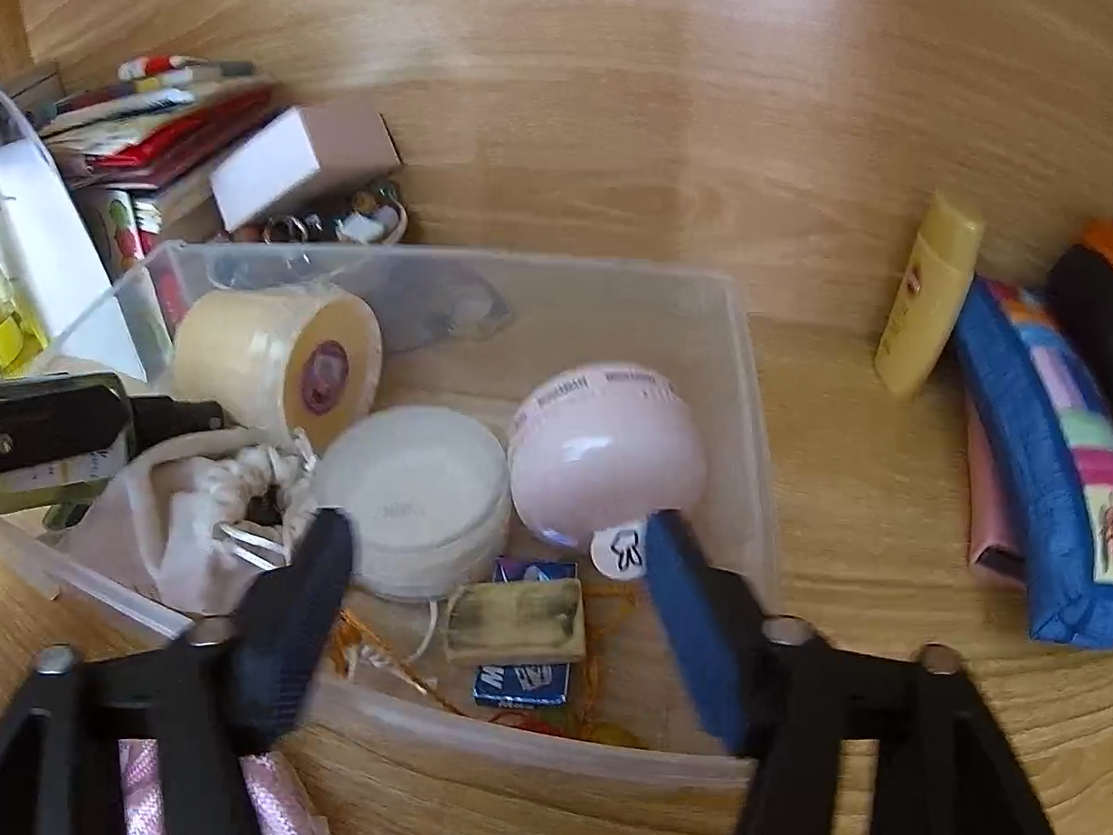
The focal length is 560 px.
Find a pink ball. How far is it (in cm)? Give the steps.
Position in the image: (606, 449)
Opposite edges: (510, 484), (691, 416)
Size in the image = sqrt((691 - 510)^2 + (484 - 416)^2) = 193 px
True size ≈ 5.7 cm
Distance from the camera = focal length * true size / size in the image = 560 * 5.7 / 193 = 16.5 cm
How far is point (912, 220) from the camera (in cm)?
21.7
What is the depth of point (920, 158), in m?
0.197
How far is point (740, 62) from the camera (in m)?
0.206
